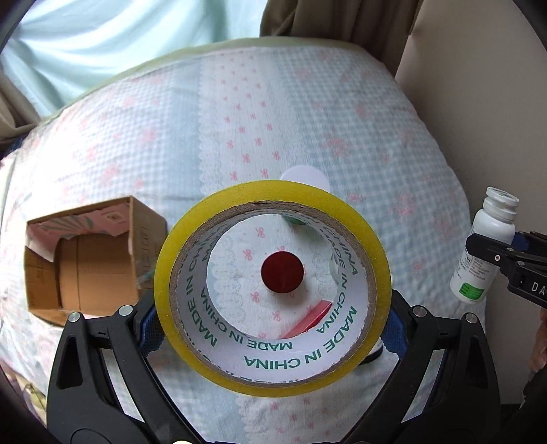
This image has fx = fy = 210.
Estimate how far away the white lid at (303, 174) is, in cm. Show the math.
Real span ≈ 5.8 cm
Edge pixels: (286, 170), (328, 181)
Apparent span = √((328 - 286)² + (181 - 170)²) = 43 px
Distance from the camera = focal length × real span / apparent span = 210 × 5.8 / 43 = 28.3 cm
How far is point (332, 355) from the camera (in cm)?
7.5
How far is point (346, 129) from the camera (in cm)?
35.8
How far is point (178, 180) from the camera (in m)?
0.318
